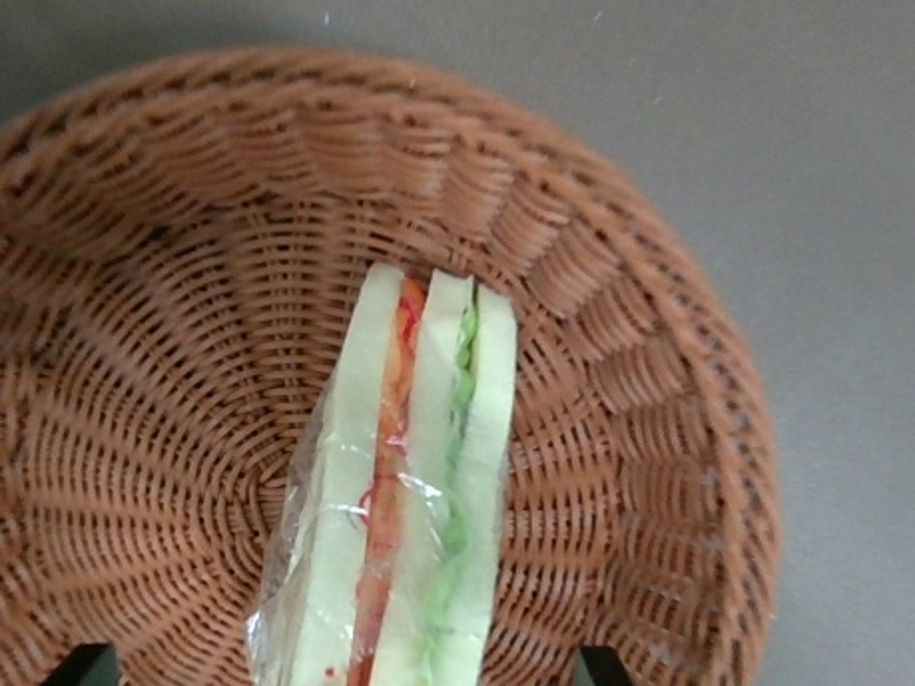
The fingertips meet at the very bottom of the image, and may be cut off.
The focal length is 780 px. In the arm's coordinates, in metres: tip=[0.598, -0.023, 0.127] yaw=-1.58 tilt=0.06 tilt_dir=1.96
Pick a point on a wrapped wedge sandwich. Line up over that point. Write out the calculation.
Wrapped wedge sandwich: at (389, 559)
Going straight down, the gripper lands at: (367, 597)
Offset right in the picture ≈ 0.005 m
Offset up in the picture ≈ 0.008 m
Picture right, in the arm's axes = (cos(yaw), sin(yaw)) = (cos(-1.58), sin(-1.58)) = (-0.009, -1.000)
Picture up, in the arm's axes = (-sin(yaw), cos(yaw)) = (1.000, -0.009)
Move = offset right * picture right + offset up * picture up = 0.005 * (-0.009, -1.000) + 0.008 * (1.000, -0.009) = (0.008, -0.005) m
Target = tip + move = (0.598, -0.023) + (0.008, -0.005) = (0.606, -0.028) m
Length of the move = sqrt(0.008^2 + (-0.005)^2) = 0.009 m
Lined up before the move (within 0.02 m)? 0.009 < 0.02, so yes
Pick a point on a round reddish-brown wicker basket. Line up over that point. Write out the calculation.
Round reddish-brown wicker basket: at (48, 421)
Going straight down, the gripper lands at: (367, 597)
Offset right in the picture ≈ -0.123 m
Offset up in the picture ≈ 0.027 m
Picture right, in the arm's axes = (cos(yaw), sin(yaw)) = (cos(-1.58), sin(-1.58)) = (-0.009, -1.000)
Picture up, in the arm's axes = (-sin(yaw), cos(yaw)) = (1.000, -0.009)
Move = offset right * picture right + offset up * picture up = -0.123 * (-0.009, -1.000) + 0.027 * (1.000, -0.009) = (0.028, 0.123) m
Target = tip + move = (0.598, -0.023) + (0.028, 0.123) = (0.626, 0.100) m
Length of the move = sqrt(0.028^2 + 0.123^2) = 0.126 m
Lined up before the move (within 0.02 m)? 0.126 >= 0.02, so no
